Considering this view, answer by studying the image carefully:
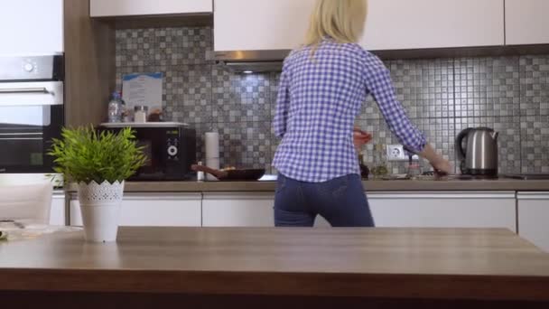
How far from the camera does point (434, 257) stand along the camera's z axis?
3.40ft

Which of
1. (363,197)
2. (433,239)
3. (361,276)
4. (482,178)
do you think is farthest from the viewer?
(482,178)

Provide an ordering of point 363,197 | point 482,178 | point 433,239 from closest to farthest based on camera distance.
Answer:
point 433,239, point 363,197, point 482,178

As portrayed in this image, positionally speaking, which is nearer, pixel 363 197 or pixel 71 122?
pixel 363 197

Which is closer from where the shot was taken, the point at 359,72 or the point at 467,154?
the point at 359,72

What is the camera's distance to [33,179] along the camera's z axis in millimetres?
2771

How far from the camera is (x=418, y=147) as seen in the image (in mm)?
2064

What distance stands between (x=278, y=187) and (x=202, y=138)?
121 cm

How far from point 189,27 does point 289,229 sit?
2.01m

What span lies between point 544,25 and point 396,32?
58 centimetres

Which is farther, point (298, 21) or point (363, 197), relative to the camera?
point (298, 21)

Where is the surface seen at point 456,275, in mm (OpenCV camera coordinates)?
(240, 159, 890)

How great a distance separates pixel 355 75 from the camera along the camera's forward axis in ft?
6.63

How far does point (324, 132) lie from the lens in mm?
2004

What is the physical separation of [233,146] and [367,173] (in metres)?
0.74

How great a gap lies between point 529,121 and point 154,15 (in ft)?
5.67

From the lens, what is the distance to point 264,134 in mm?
3176

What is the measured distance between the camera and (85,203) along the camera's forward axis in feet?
4.23

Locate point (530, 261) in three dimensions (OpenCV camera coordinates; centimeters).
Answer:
(38, 16, 100)

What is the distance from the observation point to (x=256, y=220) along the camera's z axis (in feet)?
8.53

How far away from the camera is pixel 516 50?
285 cm

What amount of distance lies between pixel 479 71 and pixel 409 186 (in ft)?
2.81

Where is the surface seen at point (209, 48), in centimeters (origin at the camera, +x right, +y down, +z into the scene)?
(-31, -51, 324)
